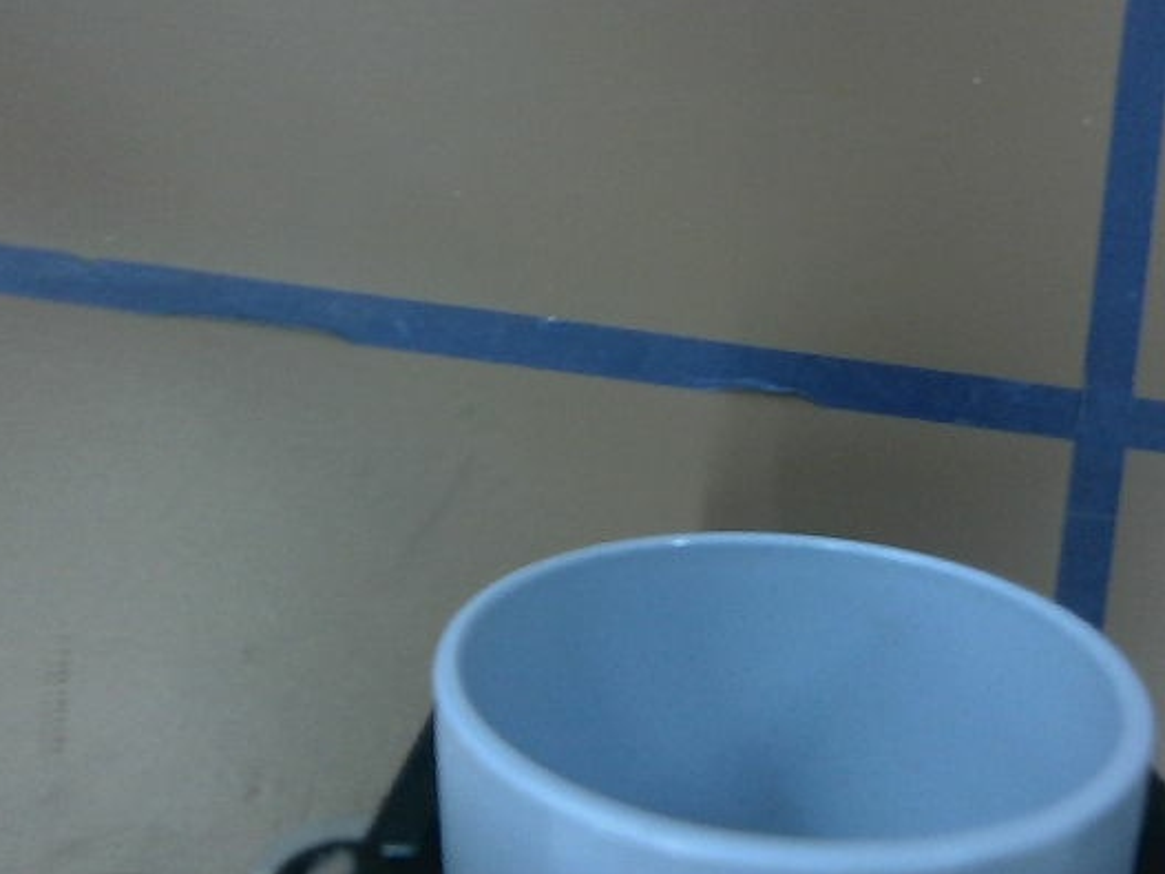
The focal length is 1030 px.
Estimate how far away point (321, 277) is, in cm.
19.3
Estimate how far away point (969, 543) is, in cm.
19.3
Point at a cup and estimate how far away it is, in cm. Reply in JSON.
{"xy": [688, 704], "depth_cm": 15.0}
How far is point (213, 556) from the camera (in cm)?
19.4
